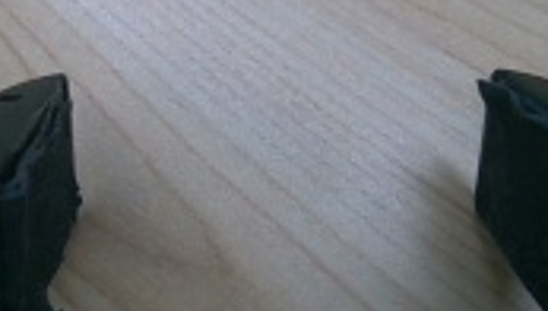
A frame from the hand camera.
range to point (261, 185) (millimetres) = 109
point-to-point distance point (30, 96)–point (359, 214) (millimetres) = 53
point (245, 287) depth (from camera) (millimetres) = 102
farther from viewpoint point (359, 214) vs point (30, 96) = point (359, 214)
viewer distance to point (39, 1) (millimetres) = 120
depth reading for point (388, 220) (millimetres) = 108
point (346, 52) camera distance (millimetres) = 120
